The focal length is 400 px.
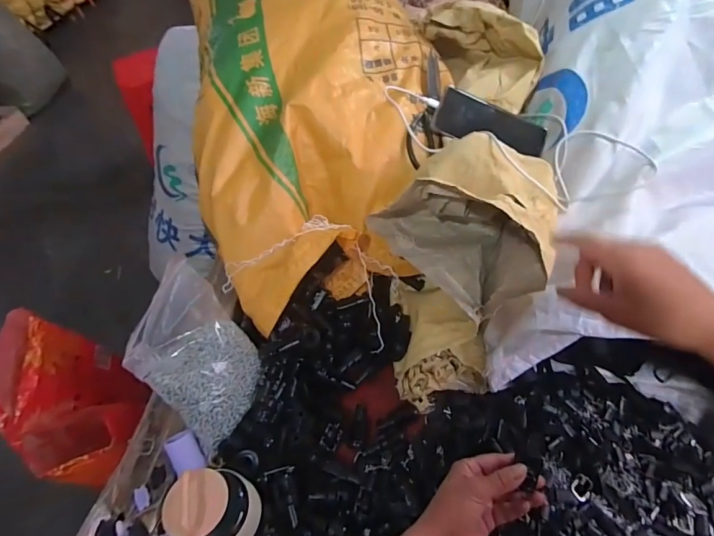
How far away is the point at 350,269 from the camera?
2.113 feet

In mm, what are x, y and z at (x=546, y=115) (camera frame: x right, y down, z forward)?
(284, -229, 589)

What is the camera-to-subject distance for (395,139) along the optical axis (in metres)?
0.564

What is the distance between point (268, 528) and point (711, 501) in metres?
0.491

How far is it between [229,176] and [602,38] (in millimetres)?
567

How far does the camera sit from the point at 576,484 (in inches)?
17.09

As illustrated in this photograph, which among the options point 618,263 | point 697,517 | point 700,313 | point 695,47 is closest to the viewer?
point 700,313

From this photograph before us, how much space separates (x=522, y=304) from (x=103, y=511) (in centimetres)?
54.3

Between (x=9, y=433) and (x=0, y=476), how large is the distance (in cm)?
88.9

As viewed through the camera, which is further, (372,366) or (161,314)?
(372,366)

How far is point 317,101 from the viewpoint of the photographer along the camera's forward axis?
54.6 centimetres

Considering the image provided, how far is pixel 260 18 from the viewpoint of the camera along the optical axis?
63.8 centimetres

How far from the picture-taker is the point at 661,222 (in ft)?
1.466

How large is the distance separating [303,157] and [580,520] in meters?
0.553

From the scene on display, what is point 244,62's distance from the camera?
1.988 ft

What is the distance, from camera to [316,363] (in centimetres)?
55.9

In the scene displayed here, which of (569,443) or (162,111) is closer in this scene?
(569,443)

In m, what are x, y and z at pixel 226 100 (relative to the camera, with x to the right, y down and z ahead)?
(-0.188, -0.242, 0.600)

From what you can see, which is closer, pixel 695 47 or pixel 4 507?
pixel 695 47

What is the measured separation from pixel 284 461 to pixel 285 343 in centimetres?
14.4

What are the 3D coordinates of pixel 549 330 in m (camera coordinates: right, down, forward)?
(0.219, 0.071, 0.441)

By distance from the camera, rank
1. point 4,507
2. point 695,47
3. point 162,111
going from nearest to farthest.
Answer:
point 695,47 → point 162,111 → point 4,507

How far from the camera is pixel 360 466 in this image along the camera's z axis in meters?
0.488
